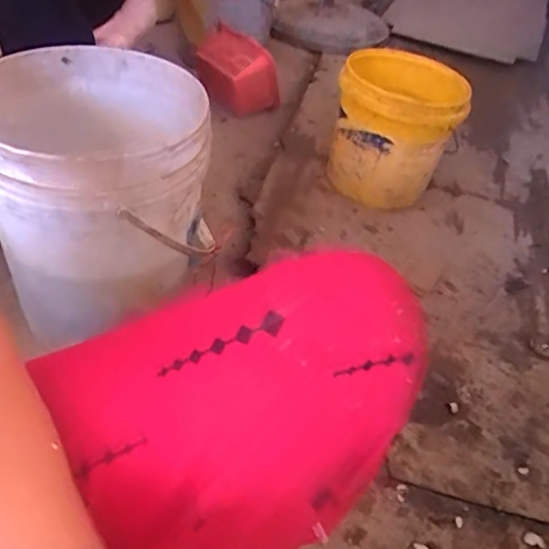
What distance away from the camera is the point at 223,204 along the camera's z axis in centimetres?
126.4

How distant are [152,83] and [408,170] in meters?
0.61

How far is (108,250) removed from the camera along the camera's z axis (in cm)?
71.0

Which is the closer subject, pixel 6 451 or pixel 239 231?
pixel 6 451

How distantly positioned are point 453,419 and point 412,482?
4.92 inches

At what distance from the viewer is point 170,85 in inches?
32.02

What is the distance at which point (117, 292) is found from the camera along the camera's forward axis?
77.3cm

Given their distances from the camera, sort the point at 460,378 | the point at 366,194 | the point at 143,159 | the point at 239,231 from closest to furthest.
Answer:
the point at 143,159
the point at 460,378
the point at 239,231
the point at 366,194

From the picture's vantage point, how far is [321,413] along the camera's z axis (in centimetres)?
31.1

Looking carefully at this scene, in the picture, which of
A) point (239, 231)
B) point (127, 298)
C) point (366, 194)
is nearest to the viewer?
point (127, 298)

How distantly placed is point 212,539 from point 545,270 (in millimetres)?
999

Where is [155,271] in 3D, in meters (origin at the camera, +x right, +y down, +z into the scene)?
(-0.161, -0.004, 0.768)

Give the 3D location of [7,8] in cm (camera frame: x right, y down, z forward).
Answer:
(-43.1, -42.8, 91.3)

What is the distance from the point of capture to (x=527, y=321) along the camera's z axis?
3.378 ft

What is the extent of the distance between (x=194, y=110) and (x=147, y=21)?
0.69 m

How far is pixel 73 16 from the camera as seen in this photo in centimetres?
98.6

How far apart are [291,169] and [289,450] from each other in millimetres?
1261

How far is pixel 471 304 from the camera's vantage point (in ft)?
3.51

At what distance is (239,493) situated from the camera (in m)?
0.31

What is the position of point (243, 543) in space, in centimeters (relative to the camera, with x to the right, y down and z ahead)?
(-1.8, 15.2, 32.0)

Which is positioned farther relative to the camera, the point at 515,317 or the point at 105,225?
the point at 515,317

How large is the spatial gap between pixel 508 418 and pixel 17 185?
2.484 feet
